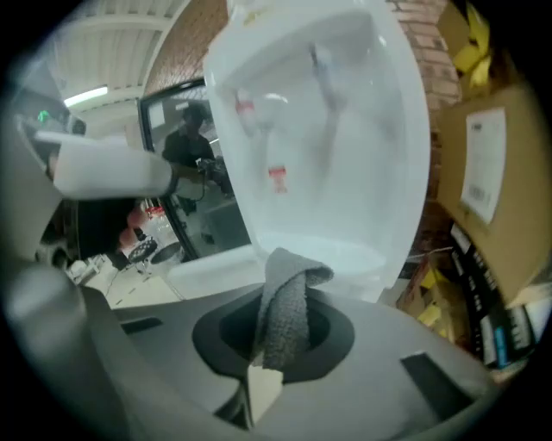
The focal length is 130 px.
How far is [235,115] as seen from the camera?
0.193 meters

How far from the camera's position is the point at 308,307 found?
0.240 ft

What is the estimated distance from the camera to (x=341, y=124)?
0.133m

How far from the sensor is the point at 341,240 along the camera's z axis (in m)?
0.204

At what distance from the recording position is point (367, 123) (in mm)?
114

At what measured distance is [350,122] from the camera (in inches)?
4.95

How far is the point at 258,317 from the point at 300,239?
17.9 centimetres

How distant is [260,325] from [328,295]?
0.167 ft

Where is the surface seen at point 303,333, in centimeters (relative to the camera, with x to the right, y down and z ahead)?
(1.7, 7.4, 6.6)

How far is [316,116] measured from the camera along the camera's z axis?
0.475 feet

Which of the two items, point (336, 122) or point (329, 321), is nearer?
point (329, 321)

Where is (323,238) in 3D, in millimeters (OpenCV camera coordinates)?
(83, 37, 222)

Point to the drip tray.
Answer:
[345, 254]

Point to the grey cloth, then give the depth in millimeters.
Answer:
[284, 309], 75 millimeters

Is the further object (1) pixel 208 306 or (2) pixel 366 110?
(2) pixel 366 110

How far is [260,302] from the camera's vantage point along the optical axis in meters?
0.082

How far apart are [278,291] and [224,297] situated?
0.037m
